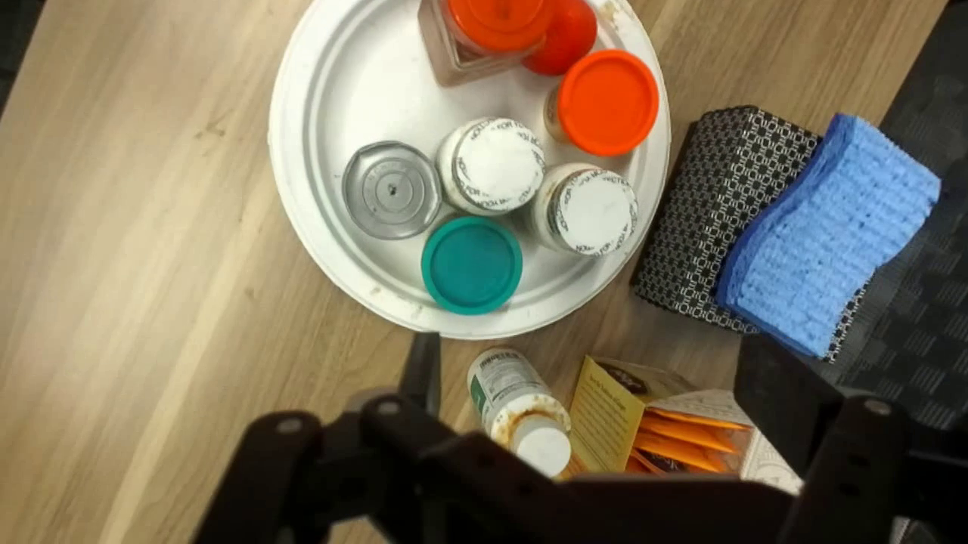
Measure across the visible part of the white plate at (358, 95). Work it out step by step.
Actual span: about 21.5 cm
Opposite edges: (274, 169), (665, 169)
Apparent span = 665 - 274 = 391 px
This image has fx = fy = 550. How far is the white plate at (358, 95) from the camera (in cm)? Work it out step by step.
Distance = focal length * actual span / apparent span = 550 * 21.5 / 391 = 30.2 cm
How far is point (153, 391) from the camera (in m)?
0.311
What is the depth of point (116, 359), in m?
0.304
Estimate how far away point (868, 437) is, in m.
0.099
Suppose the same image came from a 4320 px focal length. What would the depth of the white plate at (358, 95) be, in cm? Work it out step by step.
Distance = focal length * actual span / apparent span = 4320 * 21.5 / 391 = 237.5 cm
